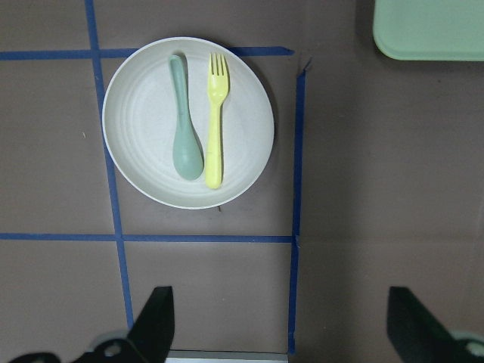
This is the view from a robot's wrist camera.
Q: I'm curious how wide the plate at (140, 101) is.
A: 0.203 meters wide.
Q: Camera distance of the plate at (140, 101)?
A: 0.427 meters from the camera.
